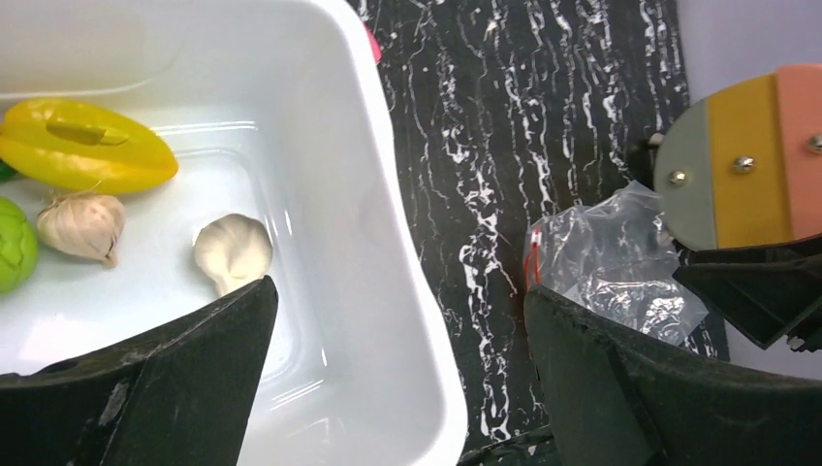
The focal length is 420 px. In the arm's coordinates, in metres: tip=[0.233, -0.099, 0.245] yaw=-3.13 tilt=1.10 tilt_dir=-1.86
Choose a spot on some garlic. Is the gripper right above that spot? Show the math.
Garlic: pixel (80, 223)
Spot straight below the gripper: (262, 294)
Error right in the picture ≈ -0.122 m
Error up in the picture ≈ 0.041 m
Picture right, in the arm's axes = (cos(yaw), sin(yaw)) = (cos(-3.13), sin(-3.13)) = (-1.000, -0.012)
Picture up, in the arm's axes = (-sin(yaw), cos(yaw)) = (0.012, -1.000)
Move = error right × picture right + error up × picture up = -0.122 × (-1.000, -0.012) + 0.041 × (0.012, -1.000) = (0.122, -0.040) m
Target = tip + move = (0.233, -0.099) + (0.122, -0.040) = (0.355, -0.139) m
Length of the move = √(0.122² + (-0.040)²) = 0.128 m
Lined up (within 0.02 m)? 0.128 ≥ 0.02, so no
